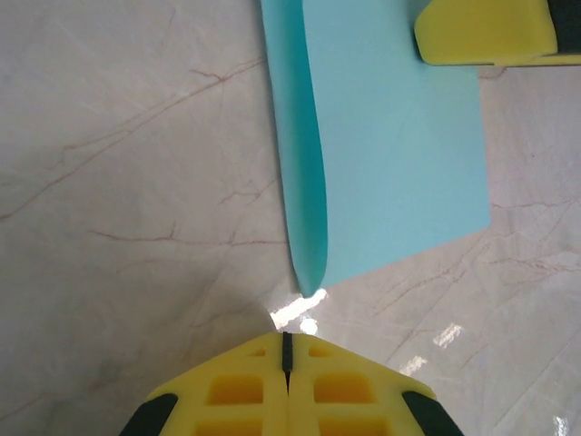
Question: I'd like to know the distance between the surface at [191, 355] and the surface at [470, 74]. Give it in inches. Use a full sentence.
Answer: The distance separating the surface at [191, 355] and the surface at [470, 74] is roughly 5.4 in.

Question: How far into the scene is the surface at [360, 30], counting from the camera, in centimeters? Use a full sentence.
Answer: The estimated depth of the surface at [360, 30] from the camera is 10.7 cm.

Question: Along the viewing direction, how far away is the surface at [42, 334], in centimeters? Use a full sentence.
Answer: The distance between the lens and the surface at [42, 334] is 6.9 cm.

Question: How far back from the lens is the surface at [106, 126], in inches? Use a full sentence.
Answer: Relative to the camera, the surface at [106, 126] sits at a depth of 2.9 in.

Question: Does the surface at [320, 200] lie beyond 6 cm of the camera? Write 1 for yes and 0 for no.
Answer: 1

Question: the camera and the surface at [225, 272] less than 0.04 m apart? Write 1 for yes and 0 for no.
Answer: 0

